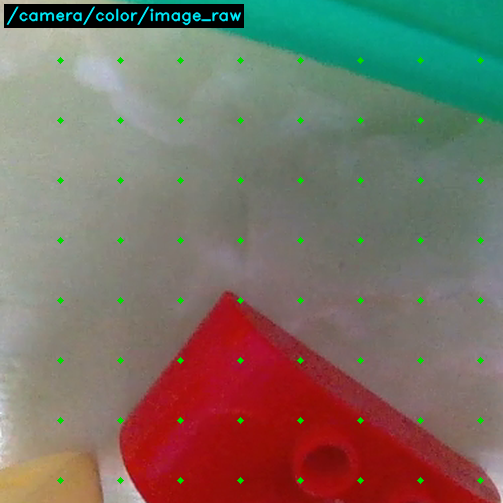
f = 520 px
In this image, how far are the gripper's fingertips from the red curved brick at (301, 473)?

The gap is 2.0cm.

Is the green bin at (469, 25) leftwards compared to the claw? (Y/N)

N

